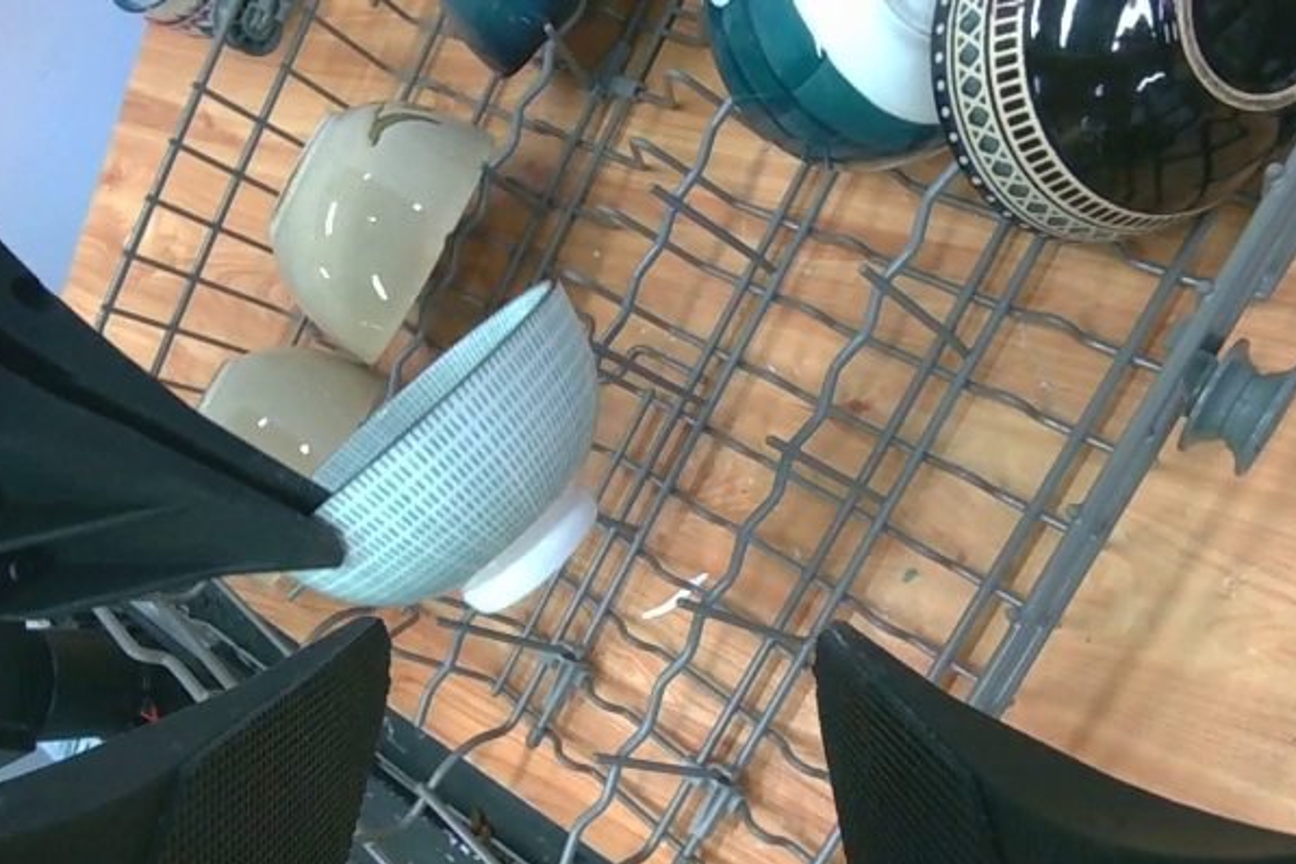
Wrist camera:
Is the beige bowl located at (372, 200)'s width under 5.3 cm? no
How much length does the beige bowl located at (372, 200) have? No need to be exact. approx. 10 cm
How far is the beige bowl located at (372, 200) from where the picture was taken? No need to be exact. approx. 37 cm
